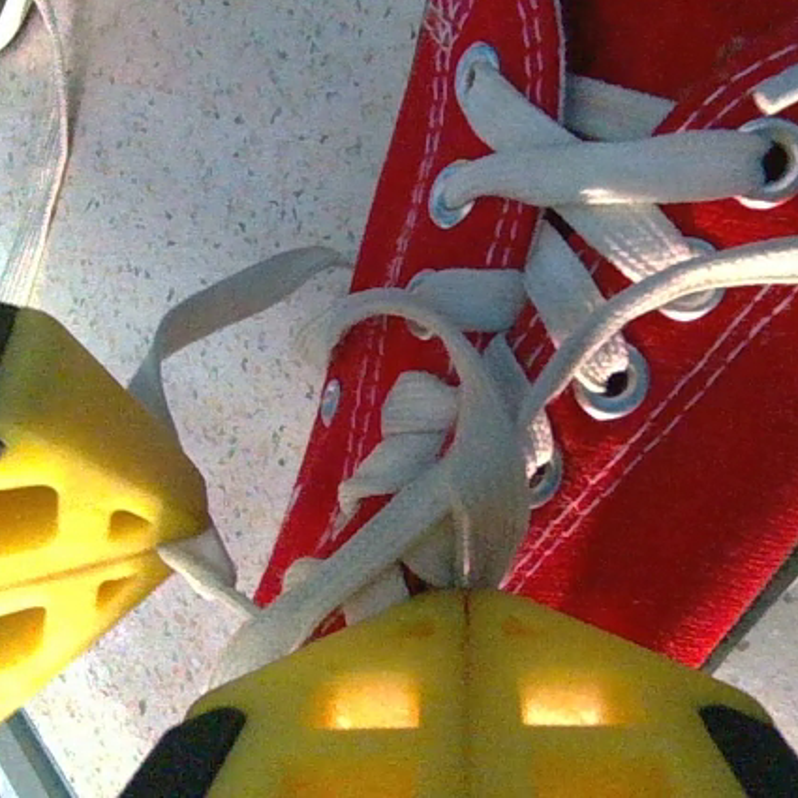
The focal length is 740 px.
If the left and right halves of the photo were swapped, would the eyelet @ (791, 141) end up in the right half?
no
A gripper sweeps horizontally across the image from the right edge to the left edge. Which does it pass first, the eyelet or the shoe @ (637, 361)?
the eyelet
To get the shoe out of the picture by the longest sideways route, do I slide it left or right?
left
